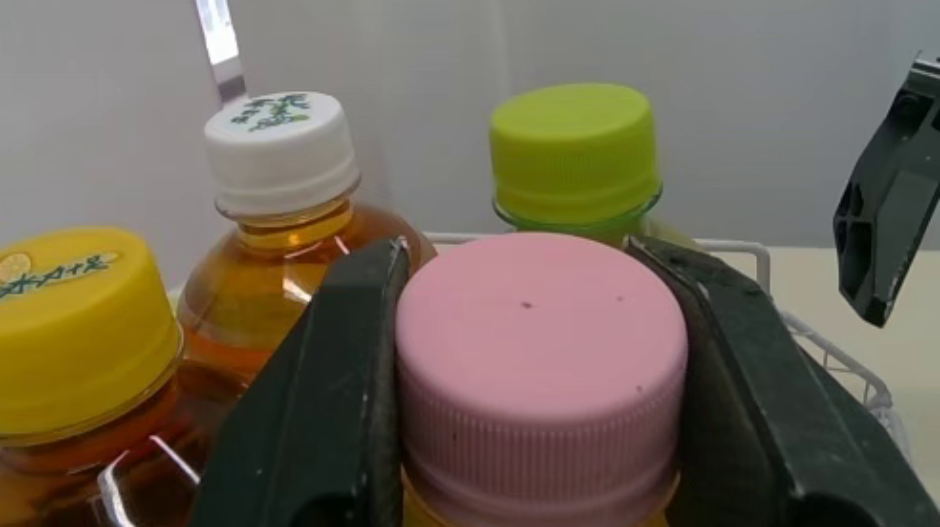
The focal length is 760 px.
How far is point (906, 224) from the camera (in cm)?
17.4
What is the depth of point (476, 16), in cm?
88.6
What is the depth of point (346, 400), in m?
0.06
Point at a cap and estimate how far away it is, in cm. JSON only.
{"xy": [541, 344], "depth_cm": 7.5}
